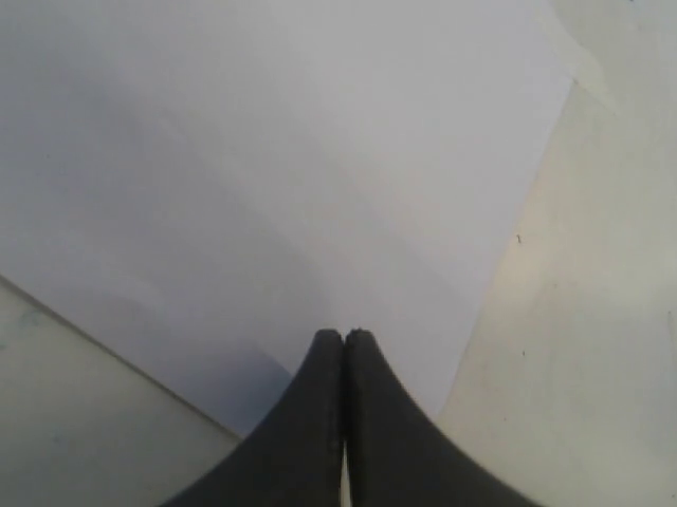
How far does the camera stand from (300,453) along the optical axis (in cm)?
7.0

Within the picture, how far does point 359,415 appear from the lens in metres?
0.08

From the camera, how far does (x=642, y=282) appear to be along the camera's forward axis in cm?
24.6

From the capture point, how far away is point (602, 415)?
20.7 cm

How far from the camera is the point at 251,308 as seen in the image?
0.14 meters

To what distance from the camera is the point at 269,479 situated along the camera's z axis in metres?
0.06

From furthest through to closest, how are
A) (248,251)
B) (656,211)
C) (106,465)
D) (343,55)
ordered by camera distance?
(656,211) → (343,55) → (248,251) → (106,465)

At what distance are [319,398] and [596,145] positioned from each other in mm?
224

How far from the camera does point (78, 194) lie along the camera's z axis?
124 millimetres

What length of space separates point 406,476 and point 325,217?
10.3 centimetres

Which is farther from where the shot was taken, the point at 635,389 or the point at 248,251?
the point at 635,389

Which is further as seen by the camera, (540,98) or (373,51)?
(540,98)

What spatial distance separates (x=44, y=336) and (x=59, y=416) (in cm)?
1.7

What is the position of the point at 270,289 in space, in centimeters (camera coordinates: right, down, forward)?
(-1.9, 1.7, 14.5)

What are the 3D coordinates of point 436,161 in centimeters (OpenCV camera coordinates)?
(3.7, -2.6, 19.4)

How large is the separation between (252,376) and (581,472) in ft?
0.44

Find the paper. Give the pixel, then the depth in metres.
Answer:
[264, 158], 0.155 metres

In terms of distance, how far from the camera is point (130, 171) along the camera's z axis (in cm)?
13.2
